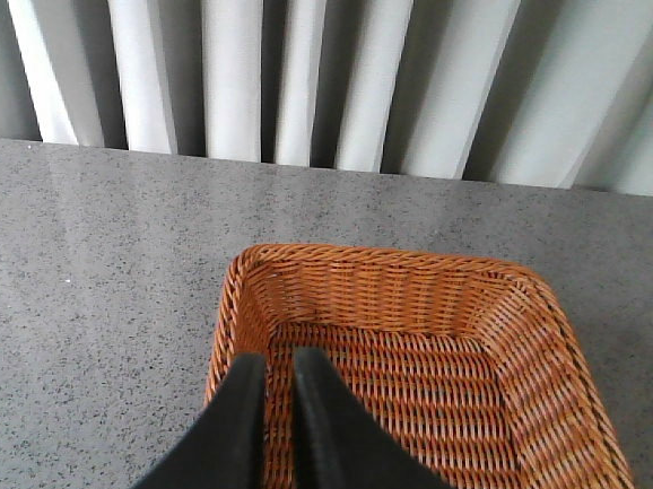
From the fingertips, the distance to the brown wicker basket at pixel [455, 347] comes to 34.6 centimetres.
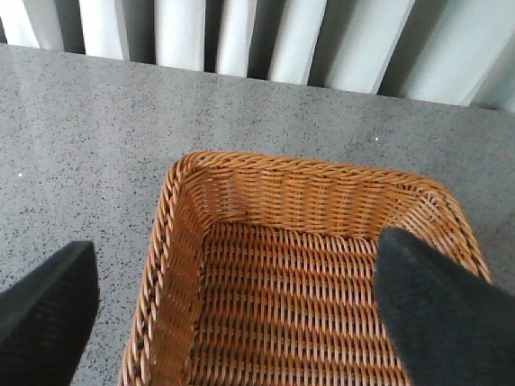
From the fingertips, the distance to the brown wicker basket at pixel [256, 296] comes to 24.0 centimetres.
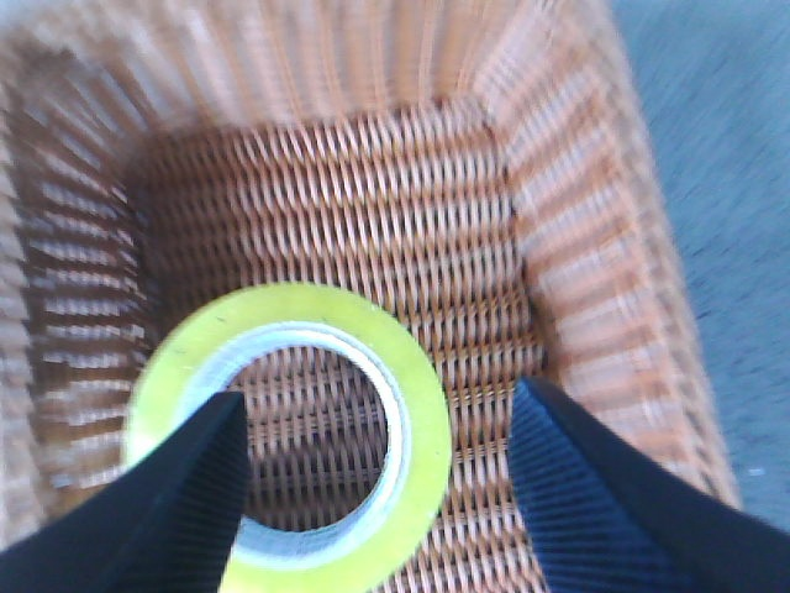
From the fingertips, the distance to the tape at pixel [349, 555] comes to 11.2 centimetres.
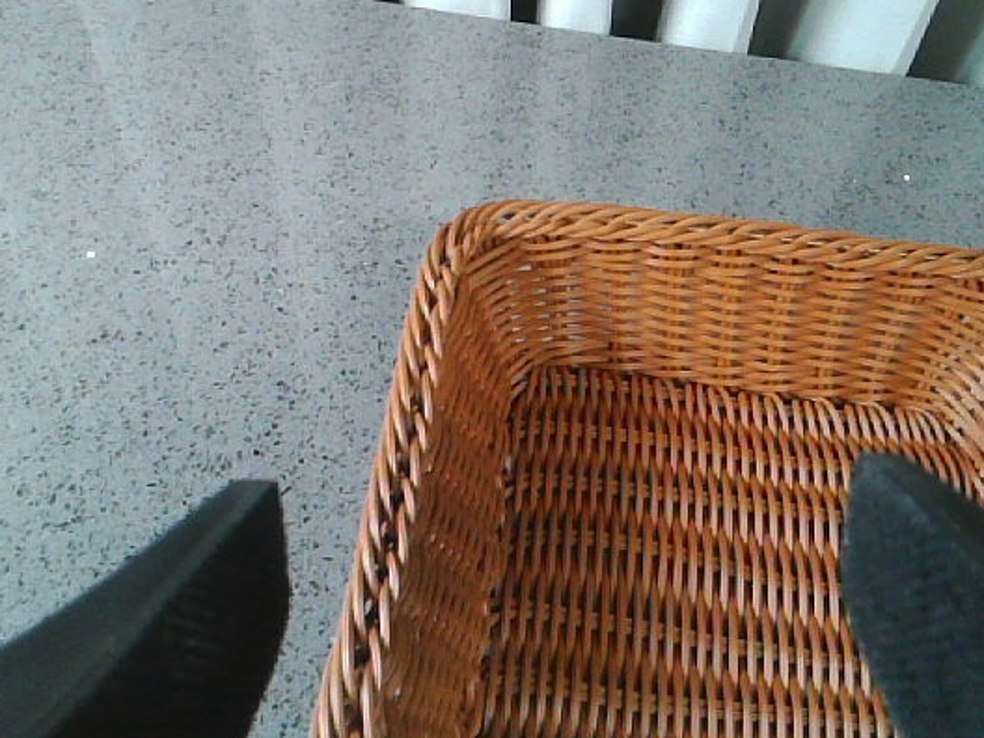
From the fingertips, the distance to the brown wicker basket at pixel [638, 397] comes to 22.9 centimetres.
